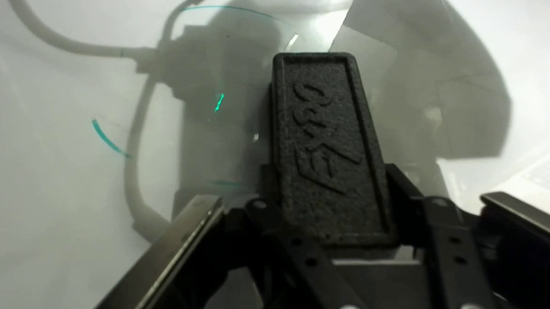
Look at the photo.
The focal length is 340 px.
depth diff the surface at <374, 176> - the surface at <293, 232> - 5 centimetres
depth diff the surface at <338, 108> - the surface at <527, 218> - 6 centimetres
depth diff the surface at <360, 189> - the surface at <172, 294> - 6 centimetres
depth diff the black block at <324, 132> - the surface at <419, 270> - 7 centimetres
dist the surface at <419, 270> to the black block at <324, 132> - 8 centimetres
